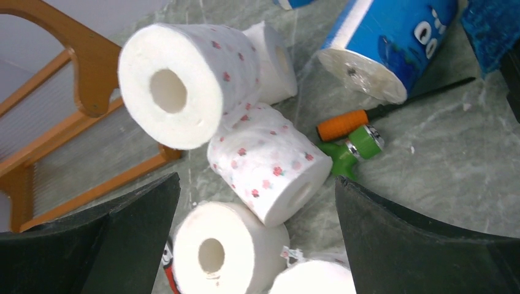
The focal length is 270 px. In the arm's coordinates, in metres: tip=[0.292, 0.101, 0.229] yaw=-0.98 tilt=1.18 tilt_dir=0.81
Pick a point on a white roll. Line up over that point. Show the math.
White roll: at (227, 254)
Going straight down, the gripper lands at: (341, 200)
Offset right in the image ≈ -0.101 m
Offset up in the image ≈ -0.059 m
Image right, in the arm's axes = (cos(yaw), sin(yaw)) = (cos(-0.98), sin(-0.98)) = (0.557, -0.830)
Image up, in the arm's axes = (-sin(yaw), cos(yaw)) = (0.830, 0.557)
Move = offset right × image right + offset up × image up = -0.101 × (0.557, -0.830) + (-0.059) × (0.830, 0.557) = (-0.105, 0.051) m
Goal = tip + move = (0.292, 0.101) + (-0.105, 0.051) = (0.187, 0.152) m
Distance to move = √((-0.105)² + 0.051²) = 0.117 m
Lined up before the move (within 0.02 m)? 0.117 ≥ 0.02, so no
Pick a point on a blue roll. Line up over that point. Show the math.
Blue roll: at (392, 43)
Going straight down, the gripper lands at: (341, 200)
Offset right in the image ≈ 0.081 m
Offset up in the image ≈ 0.140 m
Image right, in the arm's axes = (cos(yaw), sin(yaw)) = (cos(-0.98), sin(-0.98)) = (0.557, -0.830)
Image up, in the arm's axes = (-sin(yaw), cos(yaw)) = (0.830, 0.557)
Move = offset right × image right + offset up × image up = 0.081 × (0.557, -0.830) + 0.140 × (0.830, 0.557) = (0.161, 0.011) m
Goal = tip + move = (0.292, 0.101) + (0.161, 0.011) = (0.453, 0.112) m
Distance to move = √(0.161² + 0.011²) = 0.161 m
Lined up before the move (within 0.02 m)? 0.161 ≥ 0.02, so no
